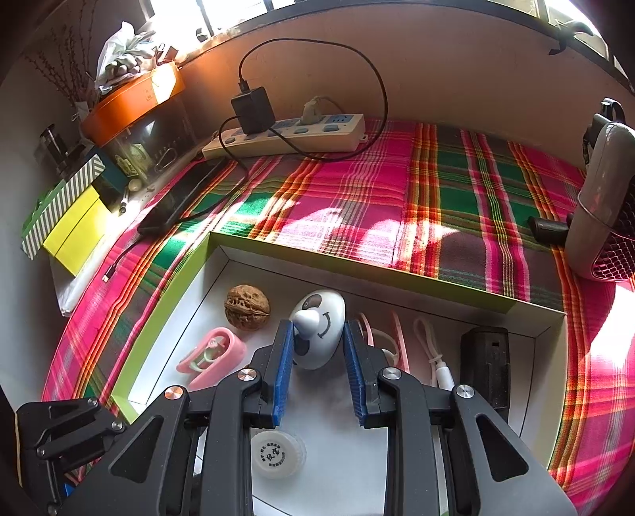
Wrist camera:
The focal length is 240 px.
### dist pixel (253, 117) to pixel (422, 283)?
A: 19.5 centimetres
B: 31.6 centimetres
B

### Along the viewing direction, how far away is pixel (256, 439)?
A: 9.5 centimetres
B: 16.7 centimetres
A

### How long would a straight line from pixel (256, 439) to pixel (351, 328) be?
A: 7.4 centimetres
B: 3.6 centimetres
A

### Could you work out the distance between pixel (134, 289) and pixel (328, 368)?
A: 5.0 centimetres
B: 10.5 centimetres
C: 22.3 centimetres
C

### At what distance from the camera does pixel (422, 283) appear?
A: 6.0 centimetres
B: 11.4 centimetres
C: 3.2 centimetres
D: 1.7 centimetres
B

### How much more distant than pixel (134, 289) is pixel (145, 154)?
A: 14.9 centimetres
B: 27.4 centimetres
A

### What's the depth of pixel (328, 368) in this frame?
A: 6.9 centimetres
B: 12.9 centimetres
B

